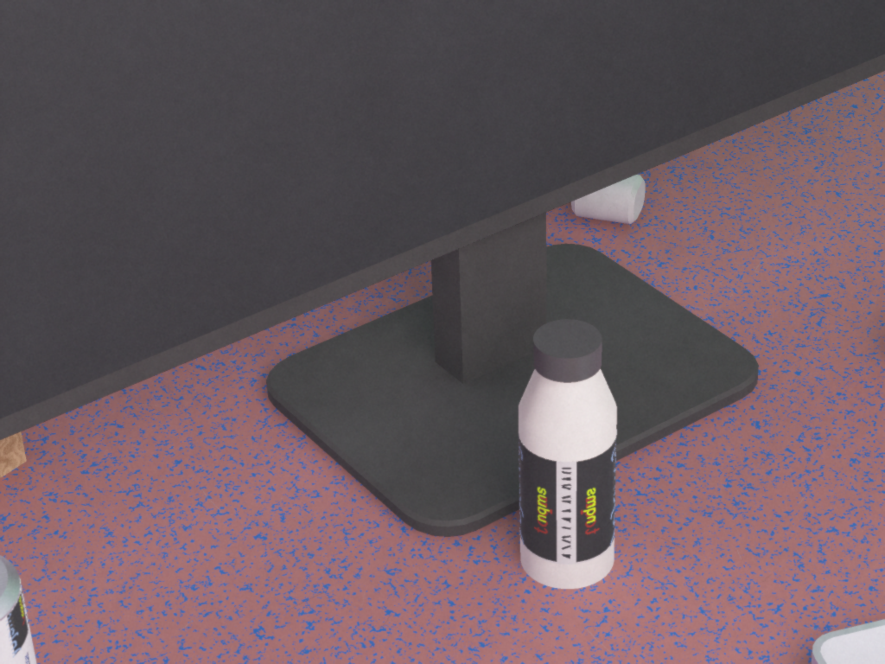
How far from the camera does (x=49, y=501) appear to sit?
103.9 cm

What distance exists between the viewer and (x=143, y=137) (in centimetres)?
88.6

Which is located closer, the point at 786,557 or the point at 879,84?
the point at 786,557

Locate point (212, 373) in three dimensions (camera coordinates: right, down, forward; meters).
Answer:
(-0.123, 0.022, 1.123)

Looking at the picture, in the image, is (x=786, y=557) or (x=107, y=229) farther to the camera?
(x=786, y=557)

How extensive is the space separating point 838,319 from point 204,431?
0.349 meters

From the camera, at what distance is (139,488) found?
104.5 cm

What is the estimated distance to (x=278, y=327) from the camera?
1157 mm

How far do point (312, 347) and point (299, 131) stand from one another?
0.211 meters

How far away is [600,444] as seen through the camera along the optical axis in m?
0.932

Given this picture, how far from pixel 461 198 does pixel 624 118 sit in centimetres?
10.2

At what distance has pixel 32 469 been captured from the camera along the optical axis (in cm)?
106.1

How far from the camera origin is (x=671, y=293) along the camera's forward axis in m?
1.171

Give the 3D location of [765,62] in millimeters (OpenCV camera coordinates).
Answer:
(169, -141, 1102)

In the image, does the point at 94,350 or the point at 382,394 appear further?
the point at 382,394

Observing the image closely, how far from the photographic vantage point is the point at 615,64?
1035 millimetres

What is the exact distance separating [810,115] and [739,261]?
0.179 meters

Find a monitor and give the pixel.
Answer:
(365, 177)
